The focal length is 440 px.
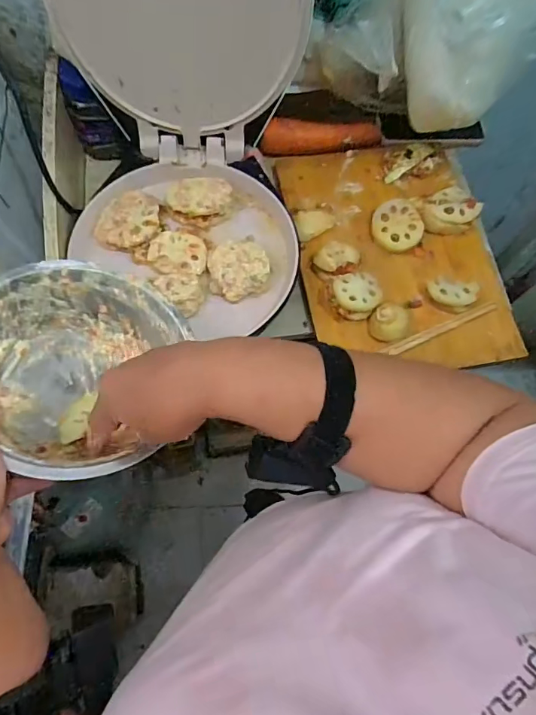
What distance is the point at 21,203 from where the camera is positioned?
0.64 metres

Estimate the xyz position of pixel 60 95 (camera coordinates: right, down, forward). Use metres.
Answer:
(-0.263, -0.333, 0.559)

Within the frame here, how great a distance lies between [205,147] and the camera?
582 millimetres

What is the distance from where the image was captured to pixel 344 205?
0.61m

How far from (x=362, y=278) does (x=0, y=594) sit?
1.523 feet

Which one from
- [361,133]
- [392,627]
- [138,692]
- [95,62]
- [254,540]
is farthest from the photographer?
[361,133]

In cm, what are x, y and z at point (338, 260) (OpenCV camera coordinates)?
(8.8, -12.2, 55.2)

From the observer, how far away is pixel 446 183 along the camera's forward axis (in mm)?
635

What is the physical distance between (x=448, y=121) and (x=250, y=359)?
0.41 metres

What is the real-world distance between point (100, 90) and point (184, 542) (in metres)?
0.82

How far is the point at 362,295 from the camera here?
0.54 meters

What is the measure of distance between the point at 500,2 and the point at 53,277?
0.47 metres

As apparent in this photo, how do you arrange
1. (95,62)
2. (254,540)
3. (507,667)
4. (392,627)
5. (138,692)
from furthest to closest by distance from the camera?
(95,62), (254,540), (138,692), (392,627), (507,667)

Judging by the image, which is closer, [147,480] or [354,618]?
[354,618]

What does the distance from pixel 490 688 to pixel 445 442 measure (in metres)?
0.16

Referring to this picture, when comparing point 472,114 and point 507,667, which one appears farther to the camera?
point 472,114

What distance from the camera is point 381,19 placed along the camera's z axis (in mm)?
479

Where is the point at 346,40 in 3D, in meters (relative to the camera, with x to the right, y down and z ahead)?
(0.091, -0.367, 0.509)

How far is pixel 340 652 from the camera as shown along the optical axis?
231mm

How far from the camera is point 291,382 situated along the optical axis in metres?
0.30

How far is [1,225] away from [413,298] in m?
0.56

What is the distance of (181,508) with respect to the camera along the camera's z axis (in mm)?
954

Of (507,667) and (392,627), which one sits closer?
(507,667)
